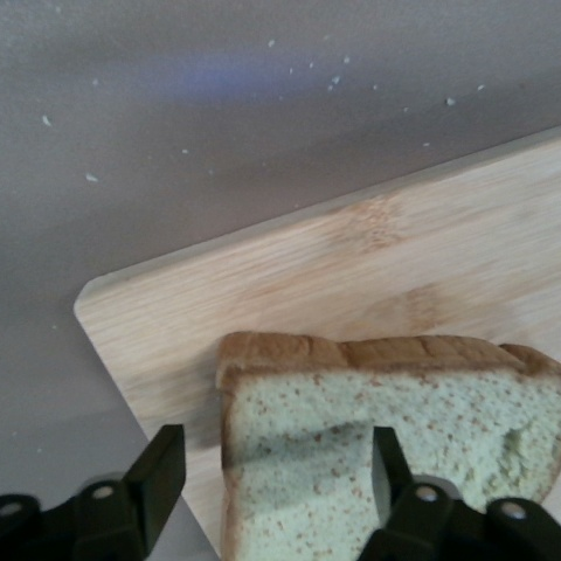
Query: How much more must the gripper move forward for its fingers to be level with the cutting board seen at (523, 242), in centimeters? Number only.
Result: 0.6
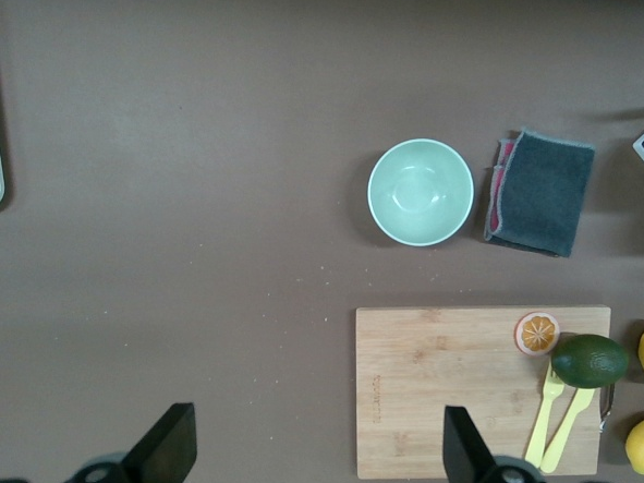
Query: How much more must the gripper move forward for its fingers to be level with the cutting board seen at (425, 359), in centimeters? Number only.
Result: 36.9
